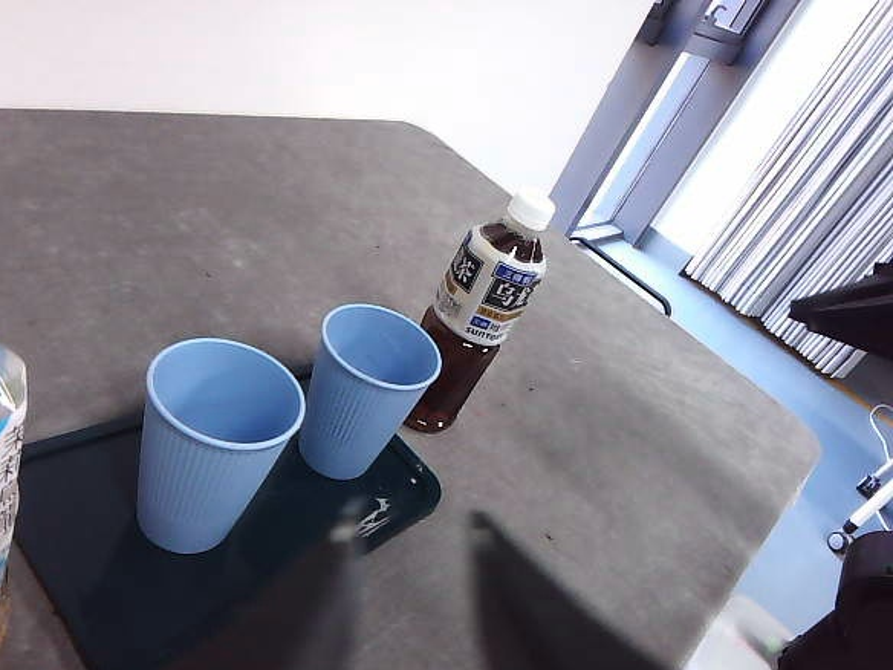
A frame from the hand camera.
* **the oolong bottle at (483, 306) horizontal side vs hand:** Right.
* **the tray at (84, 614) horizontal side vs hand:** Left.
* **range to the oolong bottle at (483, 306):** 0.51 m.
* **end effector to the tray at (84, 614) axial:** 0.19 m.
